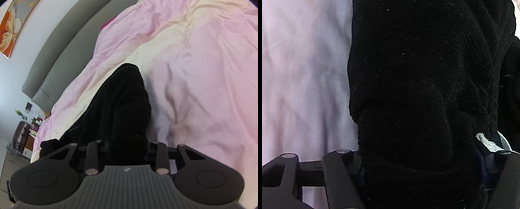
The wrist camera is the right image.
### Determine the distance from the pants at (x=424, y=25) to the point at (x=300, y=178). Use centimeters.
8.7 cm

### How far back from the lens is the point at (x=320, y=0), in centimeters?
16.7 cm

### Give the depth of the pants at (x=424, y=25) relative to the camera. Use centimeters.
11.2 cm

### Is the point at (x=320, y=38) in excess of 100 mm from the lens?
Yes

